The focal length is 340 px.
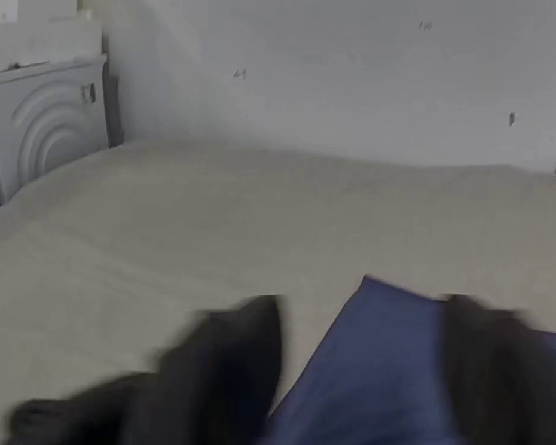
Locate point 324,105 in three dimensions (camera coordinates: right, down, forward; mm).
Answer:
(154, -399, 1105)

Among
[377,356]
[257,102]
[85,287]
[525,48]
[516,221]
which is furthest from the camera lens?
[257,102]

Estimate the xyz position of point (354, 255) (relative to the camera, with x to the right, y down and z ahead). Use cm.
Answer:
(13.7, 6.2, 61.2)

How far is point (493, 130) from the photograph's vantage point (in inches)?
37.22

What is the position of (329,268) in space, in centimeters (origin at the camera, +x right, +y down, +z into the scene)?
(8.5, 8.1, 58.2)

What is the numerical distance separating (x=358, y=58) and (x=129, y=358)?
102.5cm

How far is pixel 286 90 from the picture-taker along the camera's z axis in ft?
3.69

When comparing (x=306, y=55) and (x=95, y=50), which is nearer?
(x=306, y=55)

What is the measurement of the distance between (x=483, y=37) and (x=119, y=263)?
3.826ft

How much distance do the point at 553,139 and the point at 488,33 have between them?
454 millimetres

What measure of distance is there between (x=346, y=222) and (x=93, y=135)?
110.0 cm

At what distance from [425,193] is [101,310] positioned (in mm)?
767

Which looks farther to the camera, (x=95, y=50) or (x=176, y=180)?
(x=95, y=50)

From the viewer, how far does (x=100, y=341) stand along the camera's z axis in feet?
1.46

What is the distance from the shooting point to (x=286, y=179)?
3.054ft

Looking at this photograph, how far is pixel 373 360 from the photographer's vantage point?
0.40m

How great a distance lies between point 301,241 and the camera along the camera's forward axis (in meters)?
0.66

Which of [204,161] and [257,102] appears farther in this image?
[257,102]

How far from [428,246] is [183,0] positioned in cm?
121.0

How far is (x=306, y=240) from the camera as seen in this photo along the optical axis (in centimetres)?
66.1

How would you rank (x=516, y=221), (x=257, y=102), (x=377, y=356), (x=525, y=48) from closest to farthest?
1. (x=377, y=356)
2. (x=516, y=221)
3. (x=525, y=48)
4. (x=257, y=102)

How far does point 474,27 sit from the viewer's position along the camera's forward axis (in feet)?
2.66

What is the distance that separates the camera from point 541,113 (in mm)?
856
